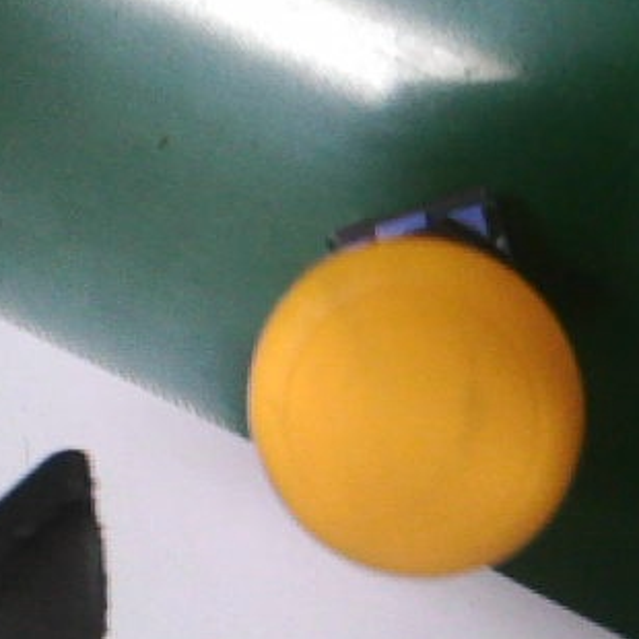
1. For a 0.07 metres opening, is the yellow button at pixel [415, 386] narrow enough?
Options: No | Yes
Yes
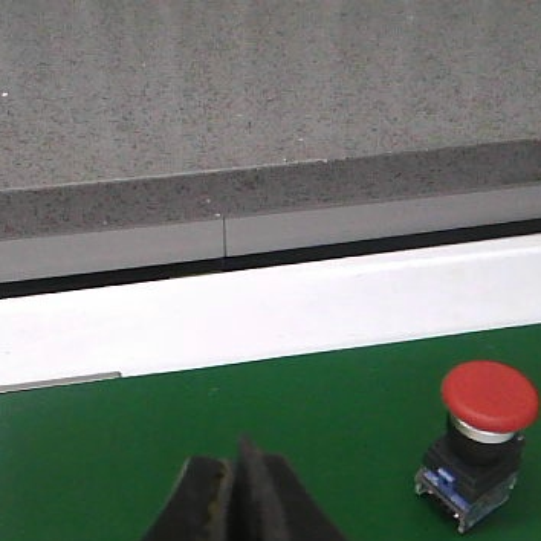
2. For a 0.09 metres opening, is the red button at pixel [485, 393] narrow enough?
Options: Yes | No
Yes
